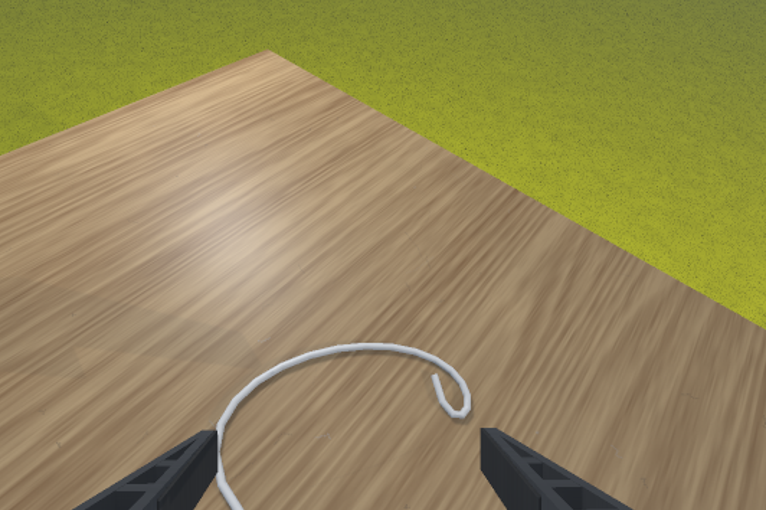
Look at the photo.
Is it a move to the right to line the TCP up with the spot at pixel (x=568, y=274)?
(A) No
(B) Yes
(B) Yes

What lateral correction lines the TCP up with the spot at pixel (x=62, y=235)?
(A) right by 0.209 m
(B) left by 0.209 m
(B) left by 0.209 m

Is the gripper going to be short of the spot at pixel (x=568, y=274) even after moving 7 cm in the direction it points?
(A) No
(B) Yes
(B) Yes

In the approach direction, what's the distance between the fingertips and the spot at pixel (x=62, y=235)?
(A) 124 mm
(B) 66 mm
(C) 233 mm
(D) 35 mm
(A) 124 mm

